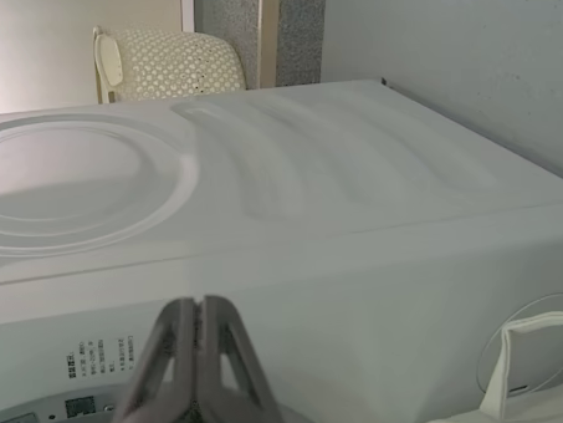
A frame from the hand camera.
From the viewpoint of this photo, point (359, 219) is fifty-one centimetres away.
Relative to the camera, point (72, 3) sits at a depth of one hundred seventeen centimetres.
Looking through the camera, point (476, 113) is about seventy-five centimetres away.
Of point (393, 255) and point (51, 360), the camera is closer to point (51, 360).
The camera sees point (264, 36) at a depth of one hundred four centimetres.
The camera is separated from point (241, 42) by one hundred eleven centimetres.
